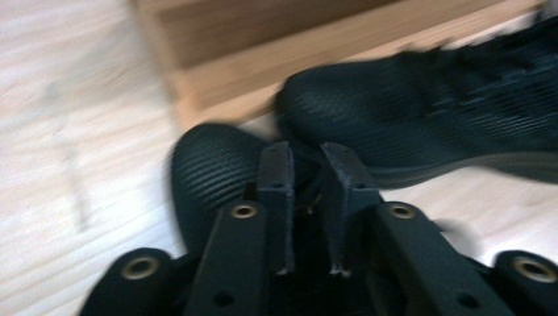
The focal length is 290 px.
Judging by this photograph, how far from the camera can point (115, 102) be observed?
24.9 centimetres

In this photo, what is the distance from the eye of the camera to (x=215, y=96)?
24.9 centimetres

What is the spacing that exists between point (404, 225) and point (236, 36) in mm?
272

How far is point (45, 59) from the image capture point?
0.27 metres

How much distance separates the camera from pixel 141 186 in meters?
0.21

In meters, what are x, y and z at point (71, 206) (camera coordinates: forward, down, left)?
(0.204, 0.034, 0.149)

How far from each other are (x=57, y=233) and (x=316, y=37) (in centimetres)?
27.8

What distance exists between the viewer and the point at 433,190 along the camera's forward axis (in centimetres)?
22.0

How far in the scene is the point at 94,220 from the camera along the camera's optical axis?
0.20m

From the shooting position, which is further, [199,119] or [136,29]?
[136,29]

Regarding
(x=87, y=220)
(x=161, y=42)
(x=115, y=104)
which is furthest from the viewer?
(x=161, y=42)

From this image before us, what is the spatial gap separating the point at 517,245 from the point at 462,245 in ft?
0.13

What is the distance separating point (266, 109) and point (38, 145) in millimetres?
185

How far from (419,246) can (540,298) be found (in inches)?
0.79

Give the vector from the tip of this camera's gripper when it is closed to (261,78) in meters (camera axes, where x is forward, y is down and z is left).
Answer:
(0.148, -0.081, 0.026)

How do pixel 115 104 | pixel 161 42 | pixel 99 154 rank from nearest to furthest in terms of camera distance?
pixel 99 154, pixel 115 104, pixel 161 42

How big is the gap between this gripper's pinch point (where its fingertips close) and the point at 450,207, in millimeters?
159

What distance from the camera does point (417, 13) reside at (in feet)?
1.05

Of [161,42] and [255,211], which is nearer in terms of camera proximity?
[255,211]

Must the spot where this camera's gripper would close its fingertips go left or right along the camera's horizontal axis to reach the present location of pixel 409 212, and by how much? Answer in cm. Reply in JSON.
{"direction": "right", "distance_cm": 2.4}

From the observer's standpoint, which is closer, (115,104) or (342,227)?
(342,227)

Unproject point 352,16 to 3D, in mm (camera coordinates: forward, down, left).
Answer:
(314, -157, -80)

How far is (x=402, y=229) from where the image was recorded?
0.218ft

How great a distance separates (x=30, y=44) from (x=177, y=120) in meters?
0.18

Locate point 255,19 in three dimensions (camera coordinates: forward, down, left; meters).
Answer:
(0.303, -0.148, 0.025)

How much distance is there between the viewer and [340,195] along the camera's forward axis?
8.3 centimetres

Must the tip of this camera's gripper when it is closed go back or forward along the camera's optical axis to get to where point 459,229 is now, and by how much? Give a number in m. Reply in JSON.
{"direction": "forward", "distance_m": 0.092}
